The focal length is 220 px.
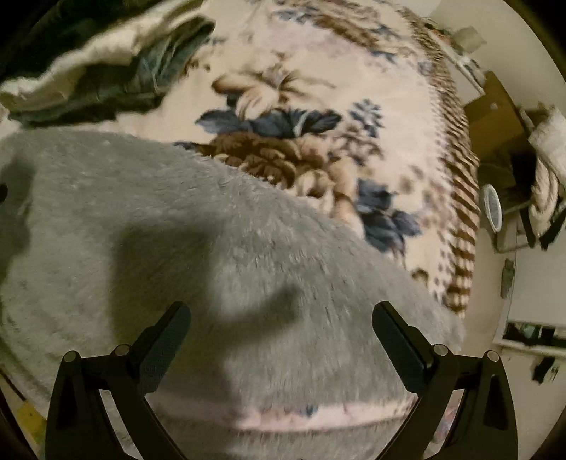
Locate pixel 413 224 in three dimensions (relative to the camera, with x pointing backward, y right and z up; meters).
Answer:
(-0.248, 0.177, 0.021)

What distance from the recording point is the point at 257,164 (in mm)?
216

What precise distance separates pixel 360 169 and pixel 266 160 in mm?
112

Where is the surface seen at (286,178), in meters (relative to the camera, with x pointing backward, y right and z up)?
(-0.221, 0.007, 0.064)

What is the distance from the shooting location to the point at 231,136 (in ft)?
0.69

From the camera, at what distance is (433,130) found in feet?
0.92

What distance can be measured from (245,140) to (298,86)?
0.369 feet

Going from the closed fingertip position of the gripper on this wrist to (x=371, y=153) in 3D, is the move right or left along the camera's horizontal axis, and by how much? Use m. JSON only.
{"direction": "right", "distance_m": 0.117}

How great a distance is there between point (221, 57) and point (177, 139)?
145 mm

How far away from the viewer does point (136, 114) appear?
0.624 ft

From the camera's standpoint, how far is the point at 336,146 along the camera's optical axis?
0.23 meters

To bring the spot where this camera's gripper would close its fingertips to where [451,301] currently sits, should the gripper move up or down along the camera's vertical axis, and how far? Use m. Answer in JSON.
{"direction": "down", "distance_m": 0.058}

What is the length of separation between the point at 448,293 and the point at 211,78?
445mm

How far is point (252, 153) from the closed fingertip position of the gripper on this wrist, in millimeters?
157

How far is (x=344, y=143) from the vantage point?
23.7cm

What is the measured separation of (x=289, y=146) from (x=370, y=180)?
10.5 centimetres

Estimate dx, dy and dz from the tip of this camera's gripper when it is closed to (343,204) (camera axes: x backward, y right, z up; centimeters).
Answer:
(-10.2, 6.9, 7.6)

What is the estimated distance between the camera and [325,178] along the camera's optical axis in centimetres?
23.0

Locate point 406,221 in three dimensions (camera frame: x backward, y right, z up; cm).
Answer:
(-24.7, 16.4, 2.4)

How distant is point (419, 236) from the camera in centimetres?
24.8

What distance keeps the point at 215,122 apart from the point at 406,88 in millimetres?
360

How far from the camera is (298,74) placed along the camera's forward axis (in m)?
0.23
